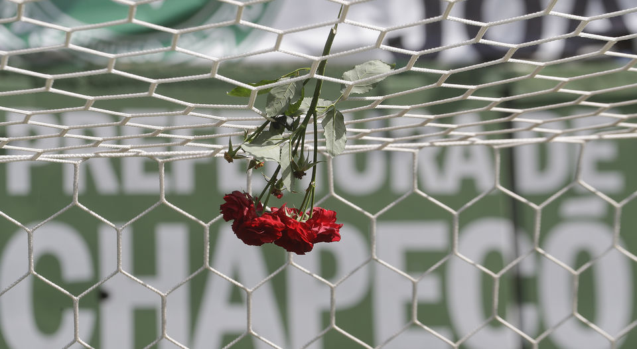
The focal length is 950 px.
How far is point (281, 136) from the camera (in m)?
1.251
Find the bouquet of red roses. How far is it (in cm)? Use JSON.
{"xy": [292, 154], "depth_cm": 122.9}
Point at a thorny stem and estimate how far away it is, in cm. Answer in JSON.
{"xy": [314, 119], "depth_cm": 123.2}
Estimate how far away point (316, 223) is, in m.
1.190
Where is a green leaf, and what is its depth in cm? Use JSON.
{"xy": [365, 74], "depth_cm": 125.6}
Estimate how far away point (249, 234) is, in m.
1.149
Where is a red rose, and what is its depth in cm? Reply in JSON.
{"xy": [259, 229], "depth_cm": 114.6}
